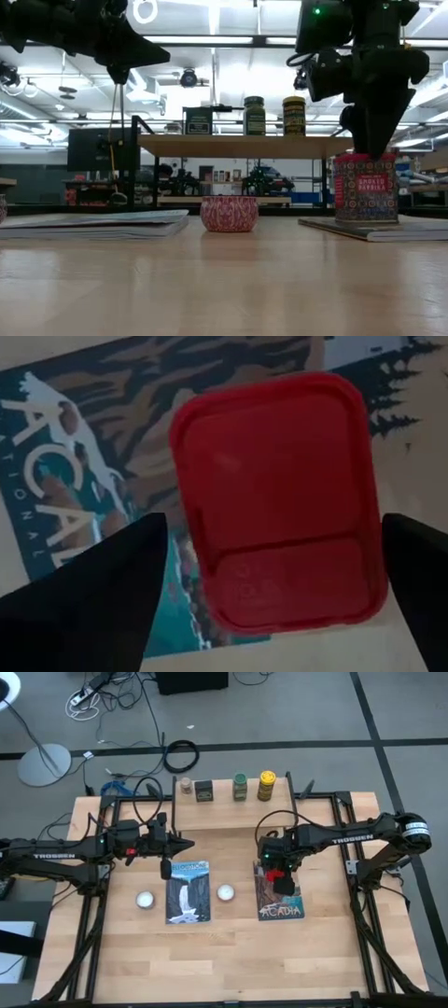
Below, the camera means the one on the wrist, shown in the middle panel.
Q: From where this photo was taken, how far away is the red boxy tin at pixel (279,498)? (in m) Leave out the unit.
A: 0.099
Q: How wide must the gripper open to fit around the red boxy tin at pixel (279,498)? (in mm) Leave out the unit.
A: 47
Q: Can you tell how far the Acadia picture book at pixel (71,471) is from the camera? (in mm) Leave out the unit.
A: 191
